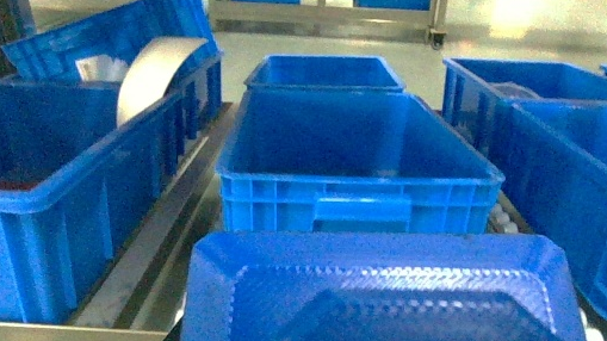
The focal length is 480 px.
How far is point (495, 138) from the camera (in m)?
0.92
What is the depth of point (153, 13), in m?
0.88
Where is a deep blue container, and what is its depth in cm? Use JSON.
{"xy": [394, 162], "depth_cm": 92.5}
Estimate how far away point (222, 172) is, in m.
0.50
